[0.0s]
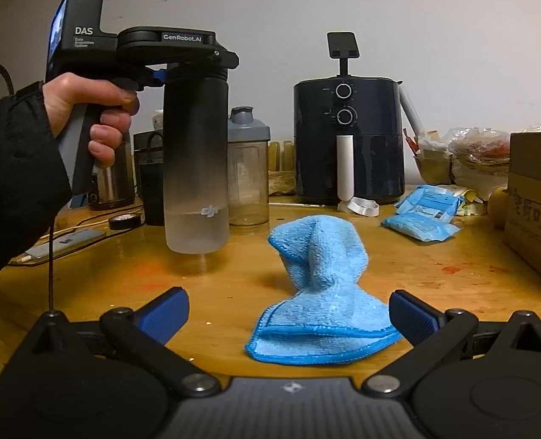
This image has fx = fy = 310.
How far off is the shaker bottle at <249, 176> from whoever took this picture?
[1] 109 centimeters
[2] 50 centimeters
[2]
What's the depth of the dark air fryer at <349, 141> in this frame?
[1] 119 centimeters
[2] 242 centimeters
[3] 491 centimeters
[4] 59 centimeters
[4]
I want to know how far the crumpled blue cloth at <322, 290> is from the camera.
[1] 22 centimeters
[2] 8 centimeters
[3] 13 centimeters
[1]
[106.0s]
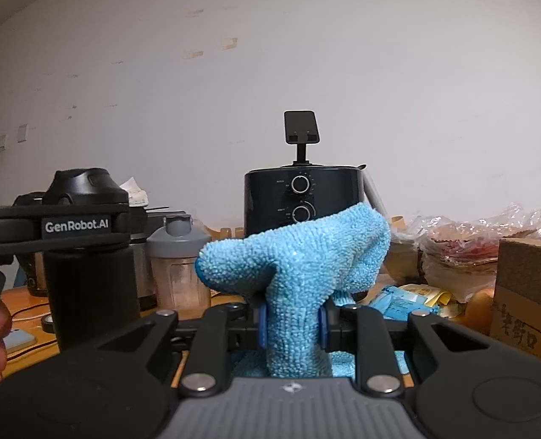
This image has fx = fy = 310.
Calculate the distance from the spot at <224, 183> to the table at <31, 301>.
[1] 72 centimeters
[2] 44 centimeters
[1]
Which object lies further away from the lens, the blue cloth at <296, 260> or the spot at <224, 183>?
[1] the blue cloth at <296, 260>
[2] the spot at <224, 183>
[2]
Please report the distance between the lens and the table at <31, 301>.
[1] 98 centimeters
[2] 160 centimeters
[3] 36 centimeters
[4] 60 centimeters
[4]
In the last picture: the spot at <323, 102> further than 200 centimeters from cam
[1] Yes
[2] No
[2]
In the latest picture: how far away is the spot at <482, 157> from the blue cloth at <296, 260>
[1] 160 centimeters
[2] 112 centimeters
[2]
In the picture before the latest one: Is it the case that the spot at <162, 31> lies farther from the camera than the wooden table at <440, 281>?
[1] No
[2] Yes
[1]
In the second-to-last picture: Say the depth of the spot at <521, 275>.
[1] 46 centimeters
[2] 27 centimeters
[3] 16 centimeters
[2]
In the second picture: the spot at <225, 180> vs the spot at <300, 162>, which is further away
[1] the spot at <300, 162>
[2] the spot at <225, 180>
[2]
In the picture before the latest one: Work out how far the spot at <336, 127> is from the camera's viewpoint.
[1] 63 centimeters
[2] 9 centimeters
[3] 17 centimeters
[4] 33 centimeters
[1]
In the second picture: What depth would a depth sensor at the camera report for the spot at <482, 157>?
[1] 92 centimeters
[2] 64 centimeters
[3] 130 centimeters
[1]
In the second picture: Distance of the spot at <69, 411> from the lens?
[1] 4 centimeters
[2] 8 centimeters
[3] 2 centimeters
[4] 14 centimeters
[1]
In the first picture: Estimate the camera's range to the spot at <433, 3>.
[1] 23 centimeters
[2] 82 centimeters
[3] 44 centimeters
[2]
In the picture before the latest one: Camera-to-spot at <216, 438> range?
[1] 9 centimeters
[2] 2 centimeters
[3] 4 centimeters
[3]
